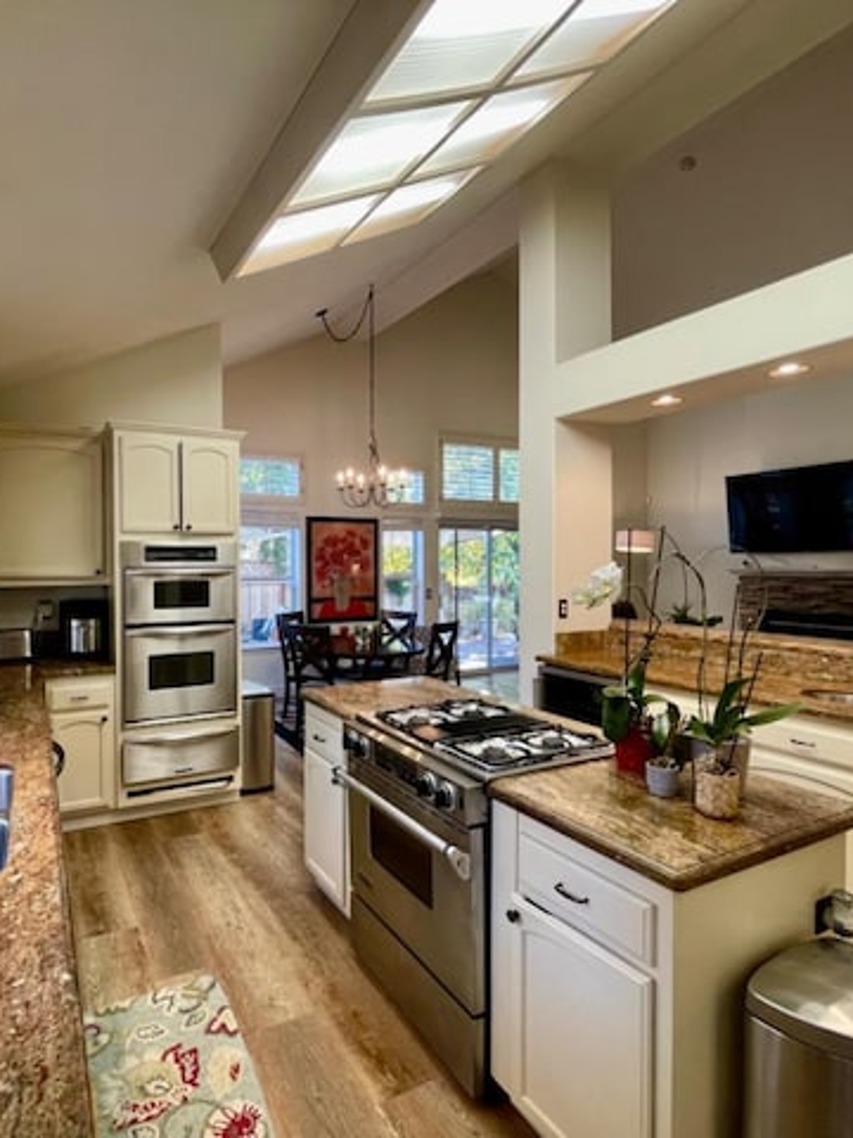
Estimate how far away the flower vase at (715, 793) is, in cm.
141.7
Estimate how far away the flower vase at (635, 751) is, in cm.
166.5
